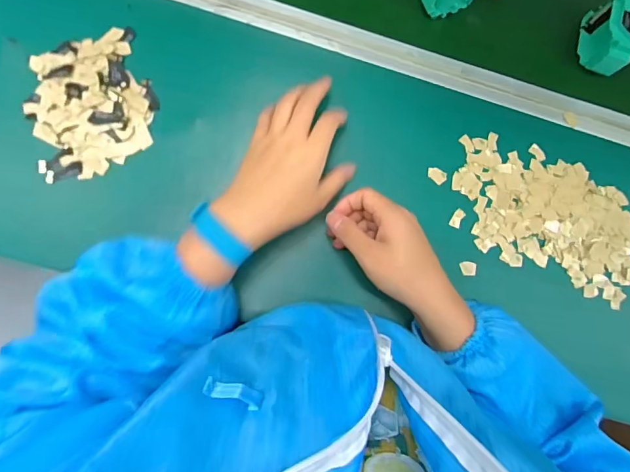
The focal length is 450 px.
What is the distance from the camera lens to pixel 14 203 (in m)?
0.609

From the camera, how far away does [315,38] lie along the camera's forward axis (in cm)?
48.4

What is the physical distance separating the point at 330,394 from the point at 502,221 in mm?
281

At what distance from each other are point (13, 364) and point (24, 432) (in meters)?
0.095

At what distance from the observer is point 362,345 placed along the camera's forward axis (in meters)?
0.325

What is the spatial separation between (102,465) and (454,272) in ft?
1.150

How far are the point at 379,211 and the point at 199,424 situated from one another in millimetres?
219

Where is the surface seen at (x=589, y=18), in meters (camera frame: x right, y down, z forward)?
(0.327, -0.260, 0.484)

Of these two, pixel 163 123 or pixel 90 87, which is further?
pixel 163 123

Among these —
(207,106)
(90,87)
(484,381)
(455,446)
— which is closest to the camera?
(455,446)

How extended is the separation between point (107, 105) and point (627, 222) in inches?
22.25

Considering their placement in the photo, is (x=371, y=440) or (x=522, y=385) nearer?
(x=371, y=440)

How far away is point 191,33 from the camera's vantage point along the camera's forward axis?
0.554 meters

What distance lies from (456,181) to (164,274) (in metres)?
0.304

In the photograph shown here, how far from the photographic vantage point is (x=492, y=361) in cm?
38.2

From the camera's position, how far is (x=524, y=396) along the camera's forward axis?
1.279ft

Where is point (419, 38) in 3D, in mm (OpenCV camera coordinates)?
(130, -243, 520)

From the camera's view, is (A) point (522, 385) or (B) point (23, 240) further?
(B) point (23, 240)

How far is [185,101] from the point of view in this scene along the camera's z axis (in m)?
0.607

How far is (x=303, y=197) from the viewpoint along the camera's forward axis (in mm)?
412

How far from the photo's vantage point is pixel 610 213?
0.470m

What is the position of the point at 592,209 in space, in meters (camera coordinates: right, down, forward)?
(0.305, -0.029, 0.466)

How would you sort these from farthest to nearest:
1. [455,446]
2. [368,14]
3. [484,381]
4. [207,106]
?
[207,106]
[368,14]
[484,381]
[455,446]
